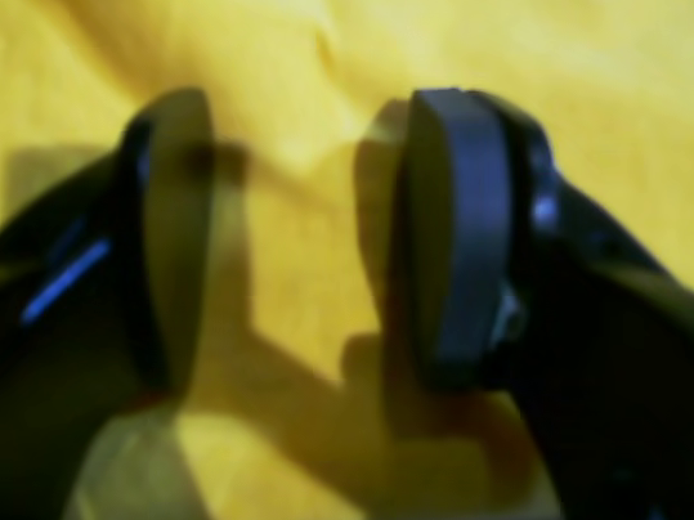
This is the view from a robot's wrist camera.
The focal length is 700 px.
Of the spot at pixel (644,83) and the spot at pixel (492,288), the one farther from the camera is the spot at pixel (644,83).
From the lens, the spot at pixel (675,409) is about 71 millimetres away.
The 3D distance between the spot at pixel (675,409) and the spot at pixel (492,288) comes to 27 millimetres.
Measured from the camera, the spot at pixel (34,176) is 119 millimetres away.
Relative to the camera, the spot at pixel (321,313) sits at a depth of 121 millimetres.
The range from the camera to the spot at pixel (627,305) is 77 millimetres.
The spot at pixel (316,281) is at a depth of 122 millimetres.
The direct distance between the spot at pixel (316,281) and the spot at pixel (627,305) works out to 57 millimetres.
